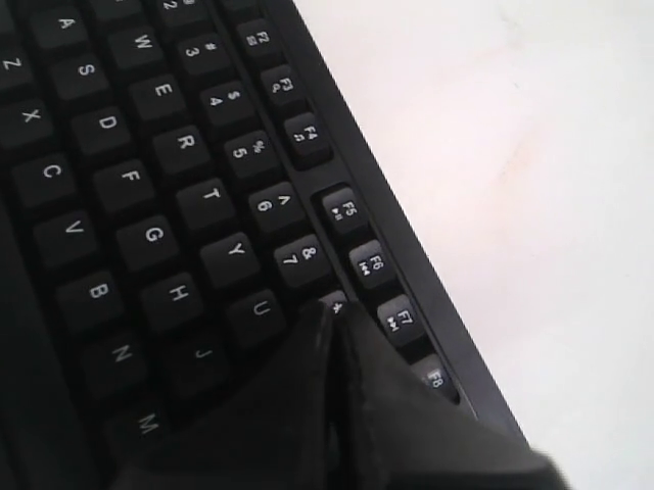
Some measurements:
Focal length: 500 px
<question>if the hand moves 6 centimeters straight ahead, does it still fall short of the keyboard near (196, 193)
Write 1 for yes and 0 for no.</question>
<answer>0</answer>
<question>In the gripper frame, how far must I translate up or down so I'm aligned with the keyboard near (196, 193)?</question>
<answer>It's 3.0 centimeters up in the gripper's frame.</answer>
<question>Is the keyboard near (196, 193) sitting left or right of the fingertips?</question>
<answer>Pretty sure it's left.</answer>
